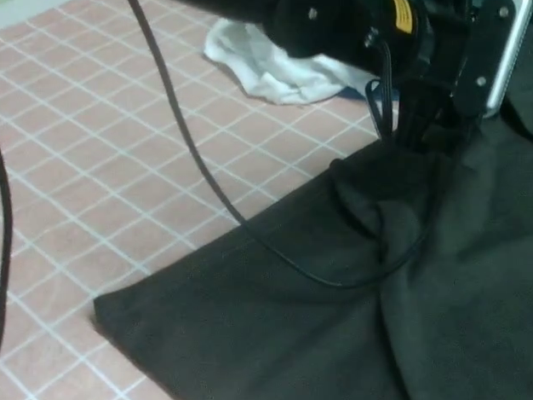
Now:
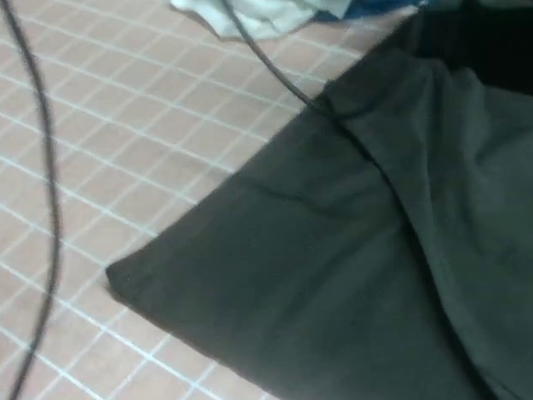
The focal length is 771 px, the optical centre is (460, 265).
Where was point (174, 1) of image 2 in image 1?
[208, 51]
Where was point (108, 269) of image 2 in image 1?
[96, 299]
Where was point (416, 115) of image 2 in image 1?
[425, 201]
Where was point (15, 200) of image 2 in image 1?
[15, 215]
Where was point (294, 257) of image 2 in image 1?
[284, 319]
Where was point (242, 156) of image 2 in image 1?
[249, 210]
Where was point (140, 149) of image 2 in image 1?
[150, 187]
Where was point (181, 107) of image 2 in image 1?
[198, 153]
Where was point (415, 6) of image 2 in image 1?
hidden
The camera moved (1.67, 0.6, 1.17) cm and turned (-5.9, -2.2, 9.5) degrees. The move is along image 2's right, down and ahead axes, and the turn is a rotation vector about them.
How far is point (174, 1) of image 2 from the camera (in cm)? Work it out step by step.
In image 1: (208, 51)
Lens distortion: small
With the camera's turn undone = (208, 51) rotated by (5.9, 2.2, -9.5) degrees = (194, 10)
Parallax in x = 194 - 174 = 20 px
Pixels from centre = 194 - 460 = -266 px
Depth = (focal length × move right - pixels from centre × move ahead) / parallax = (771 × 1.67 - (-266) × 1.17) / 20 = (1287.57 - (-311.22)) / 20 = 1598.79 / 20 = 79.9 cm
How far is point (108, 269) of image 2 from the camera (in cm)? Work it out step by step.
In image 1: (96, 299)
Lens distortion: small
With the camera's turn undone = (96, 299) rotated by (5.9, 2.2, -9.5) degrees = (136, 276)
Parallax in x = 136 - 108 = 28 px
Pixels from centre = 136 - 460 = -324 px
Depth = (focal length × move right - pixels from centre × move ahead) / parallax = (771 × 1.67 - (-324) × 1.17) / 28 = (1287.57 - (-379.08)) / 28 = 1666.65 / 28 = 59.5 cm
